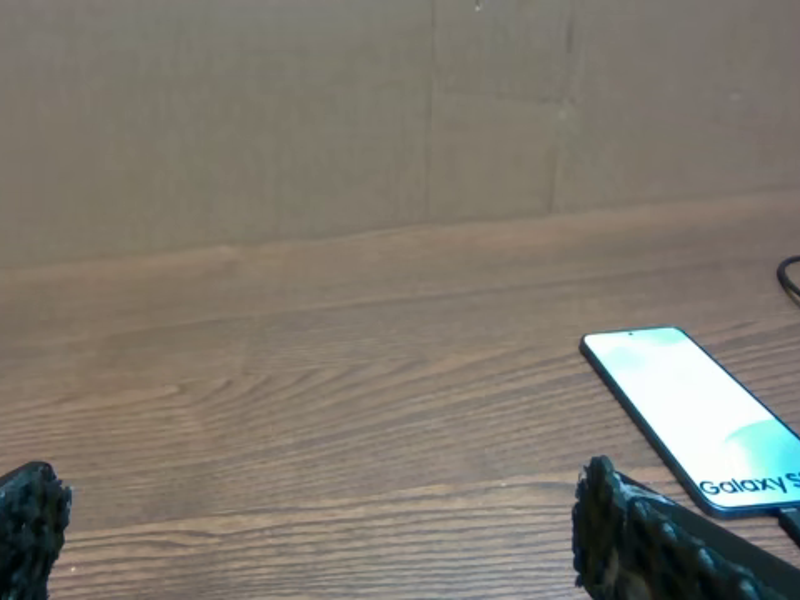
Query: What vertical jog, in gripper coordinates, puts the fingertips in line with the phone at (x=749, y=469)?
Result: 13.5 cm down
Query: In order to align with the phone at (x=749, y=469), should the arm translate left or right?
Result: right
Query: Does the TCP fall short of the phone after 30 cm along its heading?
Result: no
